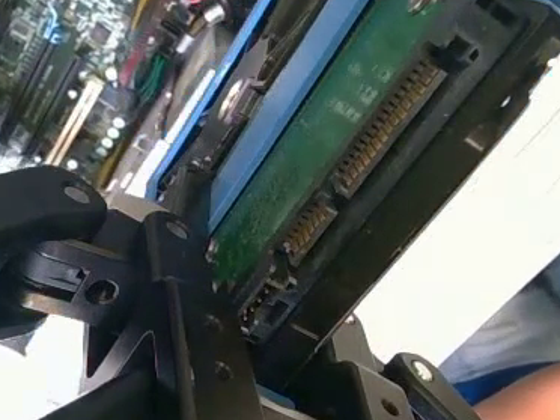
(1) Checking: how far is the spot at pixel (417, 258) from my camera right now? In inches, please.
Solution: 22.0 inches
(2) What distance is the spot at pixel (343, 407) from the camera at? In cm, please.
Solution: 10.0 centimetres
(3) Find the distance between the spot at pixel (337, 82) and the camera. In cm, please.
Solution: 11.7 centimetres
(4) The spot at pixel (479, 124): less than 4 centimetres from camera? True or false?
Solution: false
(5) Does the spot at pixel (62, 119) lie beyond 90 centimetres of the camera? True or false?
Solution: false
